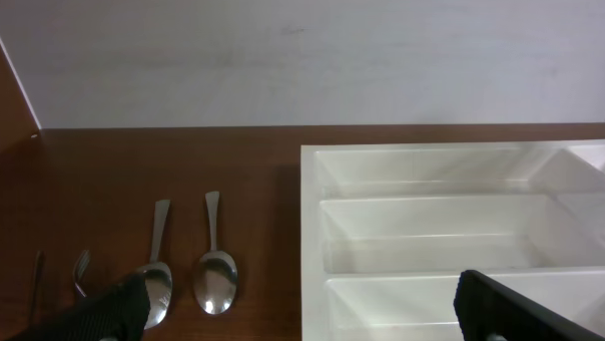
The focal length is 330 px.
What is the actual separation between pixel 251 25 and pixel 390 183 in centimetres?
34.8

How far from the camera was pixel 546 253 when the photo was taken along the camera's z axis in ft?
1.055

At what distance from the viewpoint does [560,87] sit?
575 millimetres

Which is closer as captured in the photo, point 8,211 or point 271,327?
point 271,327

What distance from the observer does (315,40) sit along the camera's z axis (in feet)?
1.827

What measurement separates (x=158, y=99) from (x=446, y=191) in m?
0.525

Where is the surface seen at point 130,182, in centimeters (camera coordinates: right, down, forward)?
(-25.1, 1.7, 47.5)

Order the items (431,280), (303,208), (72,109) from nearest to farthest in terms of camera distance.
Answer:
(431,280), (303,208), (72,109)

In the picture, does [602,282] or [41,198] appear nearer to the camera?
[602,282]

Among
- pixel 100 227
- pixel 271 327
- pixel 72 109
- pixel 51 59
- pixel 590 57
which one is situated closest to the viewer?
pixel 271 327

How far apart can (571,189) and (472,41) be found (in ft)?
0.945

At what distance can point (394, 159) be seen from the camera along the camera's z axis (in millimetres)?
429

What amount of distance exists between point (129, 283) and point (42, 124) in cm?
74.8

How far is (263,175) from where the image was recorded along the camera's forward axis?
48.0 centimetres

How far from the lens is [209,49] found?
0.571 metres

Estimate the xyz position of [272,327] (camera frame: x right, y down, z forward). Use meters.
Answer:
(-0.025, 0.131, 0.269)

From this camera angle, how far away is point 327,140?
57.2 cm

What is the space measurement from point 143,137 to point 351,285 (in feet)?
1.672

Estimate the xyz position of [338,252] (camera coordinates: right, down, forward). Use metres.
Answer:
(0.038, 0.087, 0.347)

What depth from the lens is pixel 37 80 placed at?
23.88 inches

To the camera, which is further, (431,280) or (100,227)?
(100,227)

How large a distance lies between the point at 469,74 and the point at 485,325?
0.589 meters

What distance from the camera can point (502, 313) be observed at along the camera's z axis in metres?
0.073
